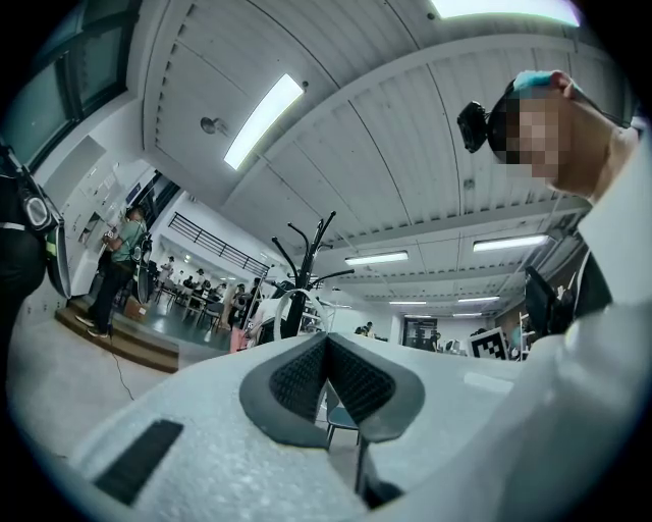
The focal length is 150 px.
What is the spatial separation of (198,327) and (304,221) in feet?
12.269

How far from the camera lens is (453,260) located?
2665mm

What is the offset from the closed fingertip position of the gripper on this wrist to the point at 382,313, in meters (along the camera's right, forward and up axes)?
(1.699, 4.274, -1.639)

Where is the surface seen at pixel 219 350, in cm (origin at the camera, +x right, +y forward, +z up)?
(-215.4, 247.3, -186.6)

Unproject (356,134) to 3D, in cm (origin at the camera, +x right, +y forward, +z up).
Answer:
(29.4, 127.2, 122.7)

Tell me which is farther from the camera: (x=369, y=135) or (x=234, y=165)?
(x=234, y=165)

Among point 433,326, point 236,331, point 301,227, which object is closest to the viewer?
point 236,331

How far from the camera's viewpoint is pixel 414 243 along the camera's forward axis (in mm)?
2539

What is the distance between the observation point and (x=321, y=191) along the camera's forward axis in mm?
2055

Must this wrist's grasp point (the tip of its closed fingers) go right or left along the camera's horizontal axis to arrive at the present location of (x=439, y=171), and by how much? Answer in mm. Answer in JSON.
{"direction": "right", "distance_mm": 1244}

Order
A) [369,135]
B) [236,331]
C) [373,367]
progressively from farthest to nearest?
[236,331] > [369,135] > [373,367]

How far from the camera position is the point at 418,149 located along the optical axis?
1.230 metres

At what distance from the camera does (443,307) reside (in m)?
3.884

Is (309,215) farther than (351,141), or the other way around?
(309,215)

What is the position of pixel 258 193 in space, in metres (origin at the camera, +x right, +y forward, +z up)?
(-1.120, 2.312, 1.067)

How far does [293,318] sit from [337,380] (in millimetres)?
538

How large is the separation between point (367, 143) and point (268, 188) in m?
1.559

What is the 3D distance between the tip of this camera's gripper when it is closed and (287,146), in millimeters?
1989

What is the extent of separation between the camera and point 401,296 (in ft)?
14.572

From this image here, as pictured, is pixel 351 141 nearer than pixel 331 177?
Yes

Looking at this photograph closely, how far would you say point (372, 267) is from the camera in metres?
3.668

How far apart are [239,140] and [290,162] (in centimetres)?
68.6

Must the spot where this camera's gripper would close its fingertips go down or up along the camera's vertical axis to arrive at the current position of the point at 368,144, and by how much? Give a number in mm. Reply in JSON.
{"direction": "up", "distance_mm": 1213}

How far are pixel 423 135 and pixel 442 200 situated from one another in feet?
2.992

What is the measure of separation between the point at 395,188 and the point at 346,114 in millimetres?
1012

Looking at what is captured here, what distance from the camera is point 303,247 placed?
368.2 centimetres

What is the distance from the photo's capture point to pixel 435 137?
105.6 centimetres
